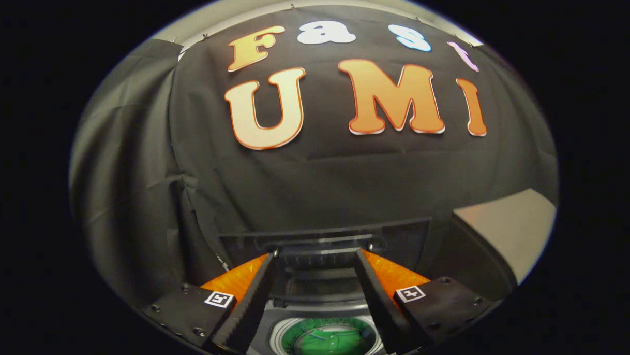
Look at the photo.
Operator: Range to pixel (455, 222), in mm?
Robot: 225 mm
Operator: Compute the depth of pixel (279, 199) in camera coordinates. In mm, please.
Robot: 641 mm
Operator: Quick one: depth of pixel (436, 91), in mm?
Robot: 449 mm
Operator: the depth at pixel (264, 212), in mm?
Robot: 667 mm
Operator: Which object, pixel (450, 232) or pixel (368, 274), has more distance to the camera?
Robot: Pixel (450, 232)
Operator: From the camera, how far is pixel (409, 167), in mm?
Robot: 542 mm
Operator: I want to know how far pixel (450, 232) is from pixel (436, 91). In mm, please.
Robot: 595 mm
